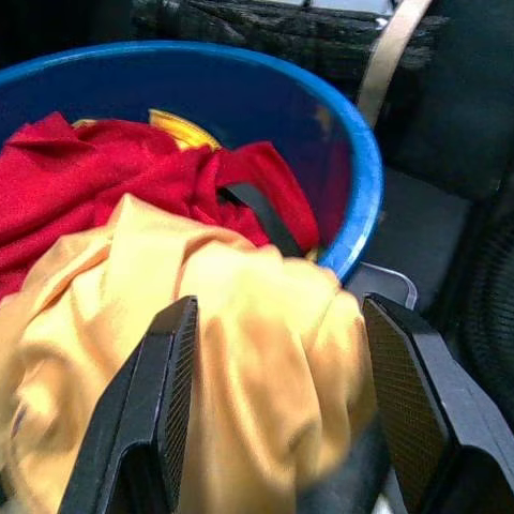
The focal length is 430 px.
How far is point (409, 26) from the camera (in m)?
0.284
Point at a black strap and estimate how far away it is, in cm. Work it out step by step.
Position in the image: (245, 193)
Edges: (233, 185), (302, 254)
Apparent size = √((302 - 233)² + (254 - 185)²) = 98 px
Real size ≈ 7.7 cm
Distance from the camera = focal length · real size / apparent size = 430 · 7.7 / 98 = 33.8 cm
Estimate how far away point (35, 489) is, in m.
0.108
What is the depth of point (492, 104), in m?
0.341
